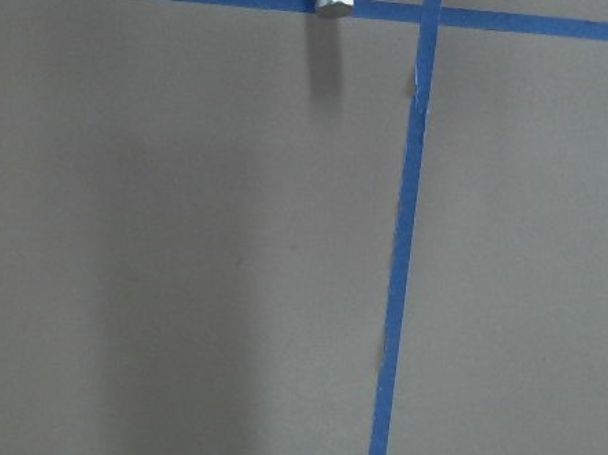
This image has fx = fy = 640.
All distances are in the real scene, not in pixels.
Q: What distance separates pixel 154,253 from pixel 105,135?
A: Roughly 2.9 inches in a straight line.
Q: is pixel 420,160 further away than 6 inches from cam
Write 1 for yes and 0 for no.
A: 1
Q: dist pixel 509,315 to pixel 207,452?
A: approx 7.7 inches
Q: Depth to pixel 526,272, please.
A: Looks like 14.4 inches.
